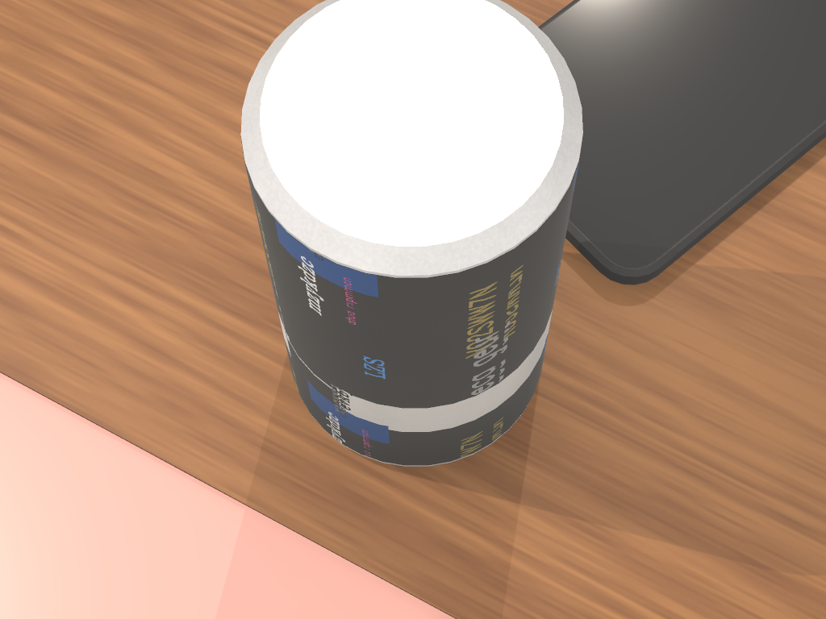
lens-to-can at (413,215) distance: 28.5 centimetres
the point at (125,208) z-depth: 42.3 centimetres
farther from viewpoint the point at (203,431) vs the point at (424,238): The point at (203,431)
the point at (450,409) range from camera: 35.2 centimetres
